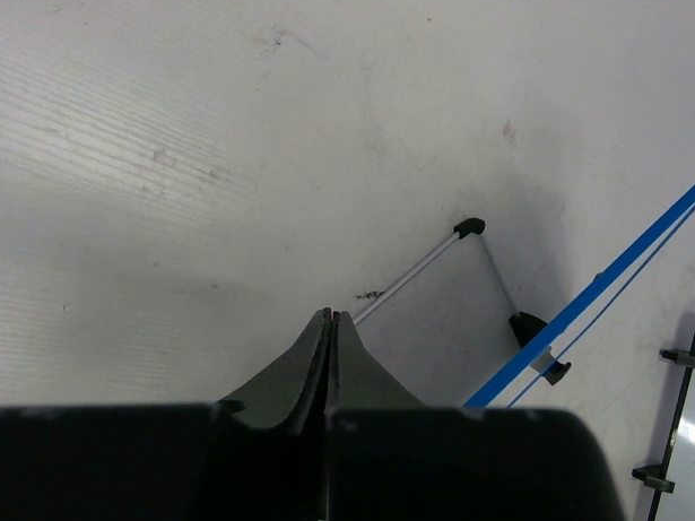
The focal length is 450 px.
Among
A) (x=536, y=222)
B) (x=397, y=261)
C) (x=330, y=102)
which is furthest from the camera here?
(x=536, y=222)

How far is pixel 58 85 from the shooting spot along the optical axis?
0.695 feet

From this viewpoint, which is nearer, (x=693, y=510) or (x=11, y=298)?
(x=11, y=298)

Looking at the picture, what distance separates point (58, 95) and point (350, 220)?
0.17 metres

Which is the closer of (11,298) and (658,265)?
(11,298)

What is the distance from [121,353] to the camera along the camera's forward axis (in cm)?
24.0

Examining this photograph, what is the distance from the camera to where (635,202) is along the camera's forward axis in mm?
445

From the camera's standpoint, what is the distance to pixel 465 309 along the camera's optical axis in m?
0.35

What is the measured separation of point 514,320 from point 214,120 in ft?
0.93

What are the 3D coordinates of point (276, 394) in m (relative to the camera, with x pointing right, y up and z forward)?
(-0.013, -0.024, 0.079)

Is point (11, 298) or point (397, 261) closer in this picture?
point (11, 298)

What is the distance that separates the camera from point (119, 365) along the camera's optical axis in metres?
0.24

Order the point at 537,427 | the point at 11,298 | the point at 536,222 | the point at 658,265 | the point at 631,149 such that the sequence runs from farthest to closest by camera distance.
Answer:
1. the point at 658,265
2. the point at 631,149
3. the point at 536,222
4. the point at 11,298
5. the point at 537,427

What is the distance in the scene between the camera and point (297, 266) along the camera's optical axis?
28.2cm

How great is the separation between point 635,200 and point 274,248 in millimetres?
381

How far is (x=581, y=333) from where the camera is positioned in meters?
0.43

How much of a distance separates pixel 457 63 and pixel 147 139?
216 millimetres

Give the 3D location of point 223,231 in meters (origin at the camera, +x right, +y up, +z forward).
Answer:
(-0.072, 0.017, 0.257)

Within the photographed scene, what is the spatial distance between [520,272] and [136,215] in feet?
0.98

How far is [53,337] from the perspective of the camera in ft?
0.73

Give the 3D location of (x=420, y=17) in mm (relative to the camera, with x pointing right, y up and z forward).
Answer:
(49, 163, 299)

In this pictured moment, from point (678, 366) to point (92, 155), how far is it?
0.65 metres

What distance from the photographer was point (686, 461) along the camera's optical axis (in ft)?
1.65
